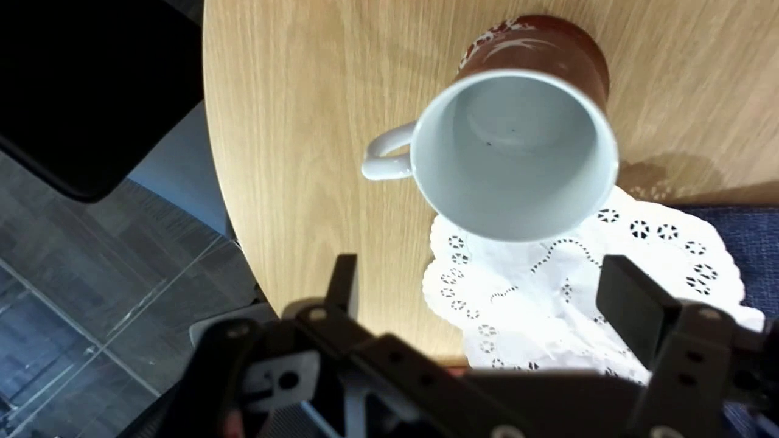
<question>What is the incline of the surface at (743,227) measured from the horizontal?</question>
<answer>14 deg</answer>
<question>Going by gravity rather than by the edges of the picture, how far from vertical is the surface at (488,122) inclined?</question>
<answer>82 deg</answer>
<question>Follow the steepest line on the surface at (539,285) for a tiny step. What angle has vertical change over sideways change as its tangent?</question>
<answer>19 deg</answer>
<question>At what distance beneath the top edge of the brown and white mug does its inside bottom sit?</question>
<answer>87 mm</answer>
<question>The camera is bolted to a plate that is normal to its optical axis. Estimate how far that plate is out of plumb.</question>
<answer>48 deg</answer>
